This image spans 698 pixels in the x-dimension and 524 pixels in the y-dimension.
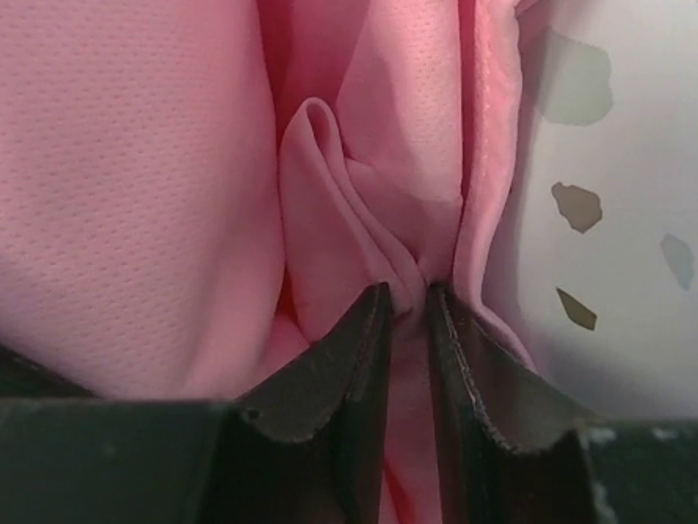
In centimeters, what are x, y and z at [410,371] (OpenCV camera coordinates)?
(1.5, 2.6, 14.7)

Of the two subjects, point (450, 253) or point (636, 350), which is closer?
point (636, 350)

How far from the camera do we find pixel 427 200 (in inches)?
4.90

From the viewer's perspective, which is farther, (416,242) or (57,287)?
(416,242)

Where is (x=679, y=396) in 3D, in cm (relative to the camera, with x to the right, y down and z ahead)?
(5.4, 2.2, 9.7)

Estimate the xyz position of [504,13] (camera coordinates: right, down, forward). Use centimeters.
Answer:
(2.5, -4.1, 9.7)

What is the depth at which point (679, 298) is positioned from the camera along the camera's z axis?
0.300 ft

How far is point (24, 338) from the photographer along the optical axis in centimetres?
9.7

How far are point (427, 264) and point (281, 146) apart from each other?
47 millimetres

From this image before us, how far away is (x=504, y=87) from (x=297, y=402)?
64 millimetres

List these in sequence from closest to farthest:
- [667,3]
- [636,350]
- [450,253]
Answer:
[667,3] < [636,350] < [450,253]

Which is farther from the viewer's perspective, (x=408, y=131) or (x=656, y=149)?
(x=408, y=131)

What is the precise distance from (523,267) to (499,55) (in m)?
0.04

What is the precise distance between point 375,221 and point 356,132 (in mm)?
20

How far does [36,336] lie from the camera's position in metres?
0.10

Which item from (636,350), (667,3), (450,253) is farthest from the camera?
(450,253)

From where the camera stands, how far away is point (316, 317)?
6.37 inches

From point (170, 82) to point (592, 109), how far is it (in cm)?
7.1

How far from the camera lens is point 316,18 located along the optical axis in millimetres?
137

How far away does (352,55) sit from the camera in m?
0.13

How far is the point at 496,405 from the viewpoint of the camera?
77 mm

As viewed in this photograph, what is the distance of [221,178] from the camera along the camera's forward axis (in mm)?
120

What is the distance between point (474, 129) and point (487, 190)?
0.01 m
